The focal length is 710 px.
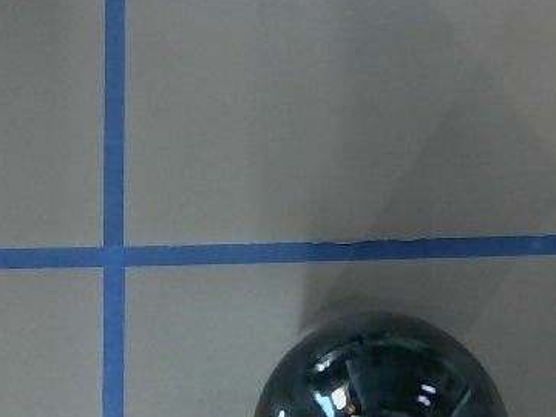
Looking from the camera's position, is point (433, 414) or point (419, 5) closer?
point (433, 414)

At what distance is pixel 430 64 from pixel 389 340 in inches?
7.63

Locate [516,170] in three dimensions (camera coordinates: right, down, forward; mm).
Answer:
(118, -19, 344)

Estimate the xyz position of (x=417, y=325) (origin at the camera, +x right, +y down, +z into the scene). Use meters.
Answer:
(0.040, 0.034, 0.205)

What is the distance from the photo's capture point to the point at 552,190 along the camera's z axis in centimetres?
34.3

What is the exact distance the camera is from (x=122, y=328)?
0.355m

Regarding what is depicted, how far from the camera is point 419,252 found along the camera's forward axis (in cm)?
34.6

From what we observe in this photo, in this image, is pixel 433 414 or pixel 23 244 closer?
pixel 433 414

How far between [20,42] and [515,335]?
0.284m

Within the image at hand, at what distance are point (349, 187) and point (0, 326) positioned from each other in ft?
0.597

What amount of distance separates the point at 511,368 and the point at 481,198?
0.084 m

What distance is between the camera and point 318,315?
1.142ft

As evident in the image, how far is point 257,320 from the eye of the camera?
350mm

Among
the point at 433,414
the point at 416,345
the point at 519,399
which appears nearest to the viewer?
the point at 433,414

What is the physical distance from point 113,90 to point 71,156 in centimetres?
3.9

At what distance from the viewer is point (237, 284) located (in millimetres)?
352

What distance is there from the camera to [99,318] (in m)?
0.356

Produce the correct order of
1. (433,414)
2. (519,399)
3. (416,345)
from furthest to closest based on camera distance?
1. (519,399)
2. (416,345)
3. (433,414)

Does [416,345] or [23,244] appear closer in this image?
[416,345]

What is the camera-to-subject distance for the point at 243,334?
1.150 feet

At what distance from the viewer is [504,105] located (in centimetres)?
34.6

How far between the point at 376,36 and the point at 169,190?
0.128m

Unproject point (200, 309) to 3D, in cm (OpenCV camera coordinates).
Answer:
(-3.8, 4.9, 35.3)
